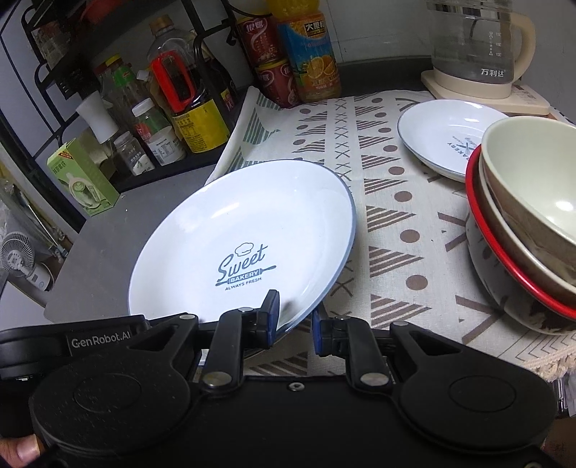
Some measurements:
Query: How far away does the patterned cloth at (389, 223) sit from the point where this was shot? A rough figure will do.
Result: The camera is 24 cm from the patterned cloth at (389, 223).
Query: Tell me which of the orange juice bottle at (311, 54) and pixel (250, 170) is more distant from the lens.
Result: The orange juice bottle at (311, 54) is further.
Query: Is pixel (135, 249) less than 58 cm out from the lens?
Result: Yes.
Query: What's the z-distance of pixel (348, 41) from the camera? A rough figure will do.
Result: I'd estimate 41 cm.
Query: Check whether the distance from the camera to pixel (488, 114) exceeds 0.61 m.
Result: No.
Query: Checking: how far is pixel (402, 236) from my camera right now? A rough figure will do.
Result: Maybe 23 cm.
